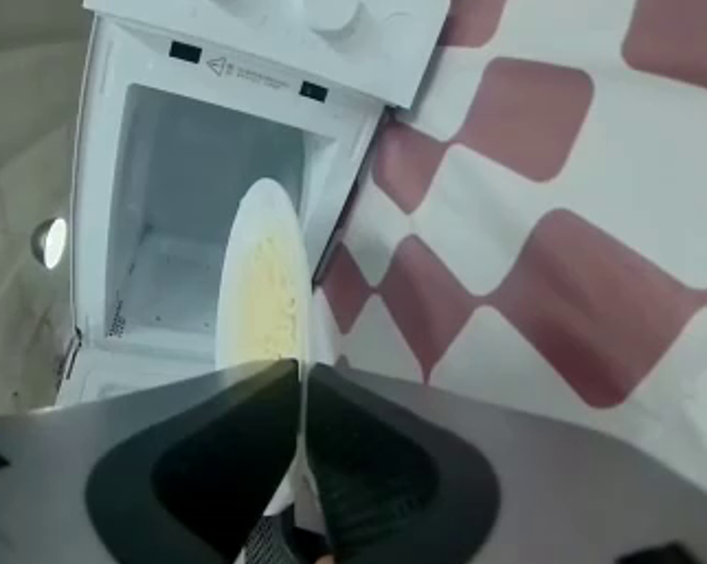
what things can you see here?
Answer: gripper fingers, a plate, an open microwave, a checkered cloth, a round light
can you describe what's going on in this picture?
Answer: a gripper is holding a white plate with a yellowish middle, tilted up on its edge. behind it is an open white microwave that looks empty, sitting next to a red and white checkered cloth. the whole view is turned sideways.
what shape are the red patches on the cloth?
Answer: diamond-like squares with rounded corners
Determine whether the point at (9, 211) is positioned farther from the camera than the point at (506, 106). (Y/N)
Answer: Y
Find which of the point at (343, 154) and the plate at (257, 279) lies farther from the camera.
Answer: The point at (343, 154)
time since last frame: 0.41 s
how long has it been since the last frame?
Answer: 0.41 s
